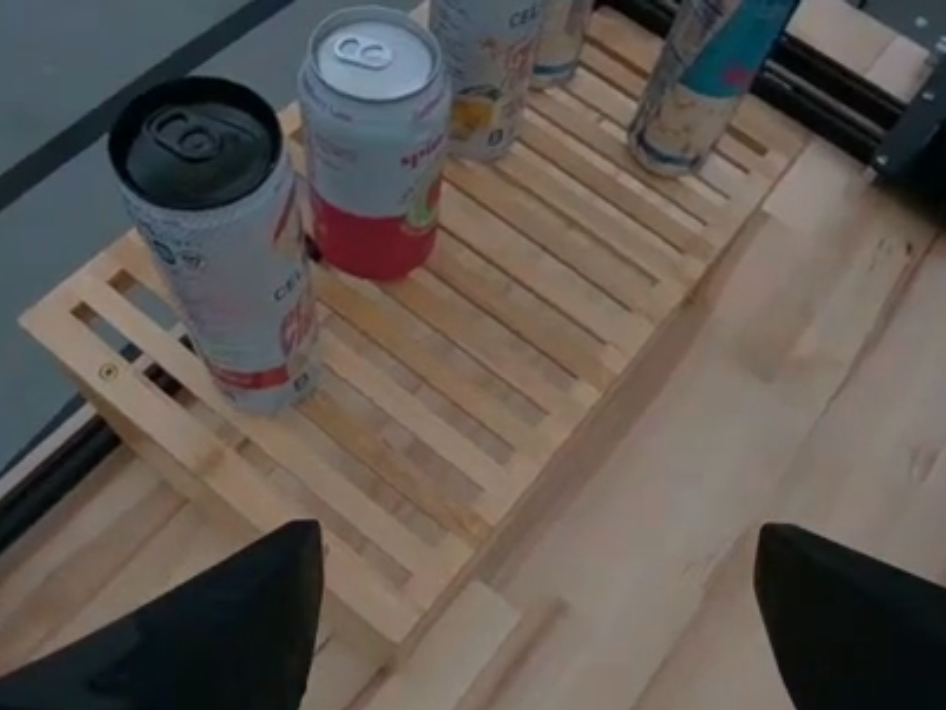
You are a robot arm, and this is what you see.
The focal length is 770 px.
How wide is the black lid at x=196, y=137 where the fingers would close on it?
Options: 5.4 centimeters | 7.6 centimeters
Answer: 5.4 centimeters
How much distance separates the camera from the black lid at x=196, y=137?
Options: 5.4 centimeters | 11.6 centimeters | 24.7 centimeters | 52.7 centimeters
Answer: 24.7 centimeters
